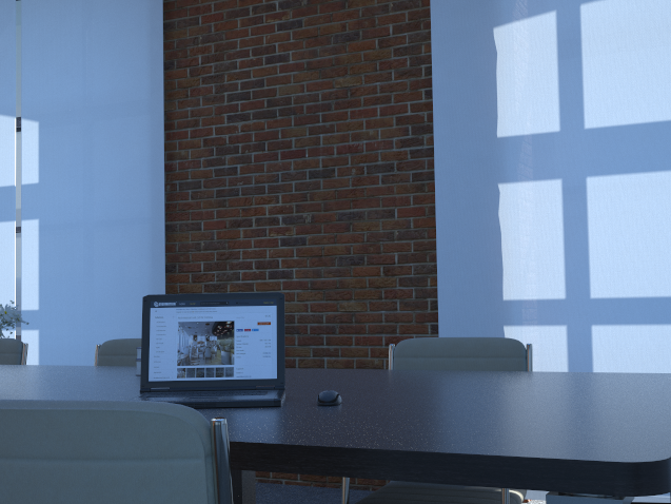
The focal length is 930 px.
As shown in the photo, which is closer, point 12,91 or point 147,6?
point 147,6

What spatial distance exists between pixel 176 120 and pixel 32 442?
4.88 m

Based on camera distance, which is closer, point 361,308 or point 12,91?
point 361,308

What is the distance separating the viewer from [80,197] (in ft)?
20.5

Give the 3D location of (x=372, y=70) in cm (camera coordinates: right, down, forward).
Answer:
(21, -106, 543)

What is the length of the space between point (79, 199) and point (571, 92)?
329 cm

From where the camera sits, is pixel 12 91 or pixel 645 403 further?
pixel 12 91

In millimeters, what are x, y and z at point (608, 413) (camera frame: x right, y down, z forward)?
(580, 344, 1985)

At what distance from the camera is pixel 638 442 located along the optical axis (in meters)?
1.58

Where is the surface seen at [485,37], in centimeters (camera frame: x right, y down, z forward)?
(81, -116, 506)

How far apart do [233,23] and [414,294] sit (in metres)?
2.09

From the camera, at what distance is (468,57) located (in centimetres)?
509

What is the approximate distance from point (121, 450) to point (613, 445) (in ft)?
2.63

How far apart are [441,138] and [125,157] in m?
2.17

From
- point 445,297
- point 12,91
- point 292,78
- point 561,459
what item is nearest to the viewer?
point 561,459

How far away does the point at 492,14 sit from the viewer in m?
5.04

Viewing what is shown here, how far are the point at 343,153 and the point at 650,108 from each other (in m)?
1.74

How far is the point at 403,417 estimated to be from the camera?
200cm

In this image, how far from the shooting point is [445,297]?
5.09 meters

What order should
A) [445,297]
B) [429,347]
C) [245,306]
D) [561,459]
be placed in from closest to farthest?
[561,459], [245,306], [429,347], [445,297]

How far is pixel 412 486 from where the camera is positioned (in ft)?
10.9

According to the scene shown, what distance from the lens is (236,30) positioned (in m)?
5.85

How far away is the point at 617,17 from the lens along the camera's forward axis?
4755mm
